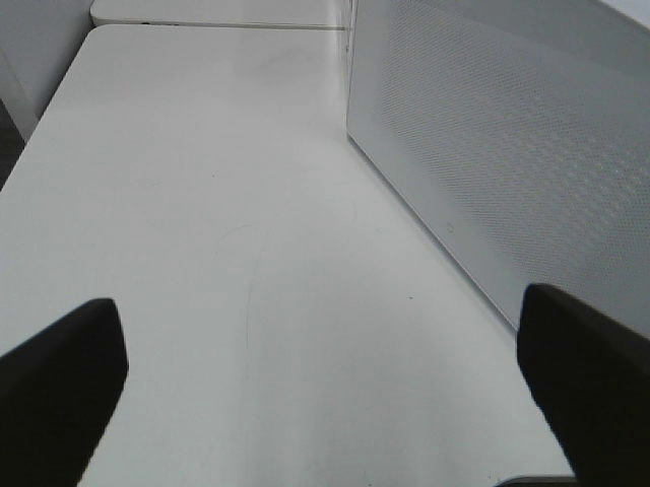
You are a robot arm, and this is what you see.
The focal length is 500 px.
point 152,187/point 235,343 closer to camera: point 235,343
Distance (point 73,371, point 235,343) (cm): 29.5
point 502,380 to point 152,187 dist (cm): 35.6
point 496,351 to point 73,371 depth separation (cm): 28.8
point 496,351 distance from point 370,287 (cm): 10.9
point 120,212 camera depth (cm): 47.1
